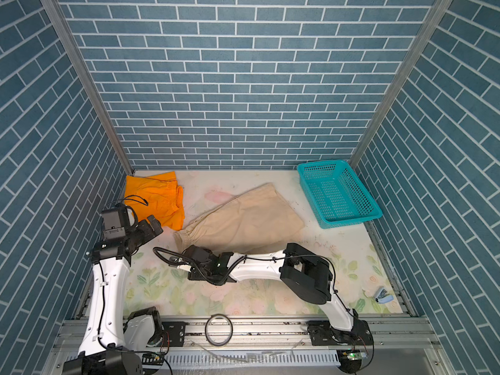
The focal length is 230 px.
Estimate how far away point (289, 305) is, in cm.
81.6
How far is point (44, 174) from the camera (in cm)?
70.5
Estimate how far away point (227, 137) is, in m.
1.122
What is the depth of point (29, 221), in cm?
64.7
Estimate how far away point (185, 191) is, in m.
1.171
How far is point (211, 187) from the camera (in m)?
1.174
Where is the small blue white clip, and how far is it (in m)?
(380, 298), 0.814 m
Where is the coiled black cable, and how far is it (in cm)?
(231, 323), 77.5 cm
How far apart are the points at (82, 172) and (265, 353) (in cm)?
90.8
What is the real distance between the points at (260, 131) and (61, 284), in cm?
97.8
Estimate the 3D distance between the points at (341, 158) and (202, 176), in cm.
74.7
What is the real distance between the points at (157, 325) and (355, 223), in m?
0.869
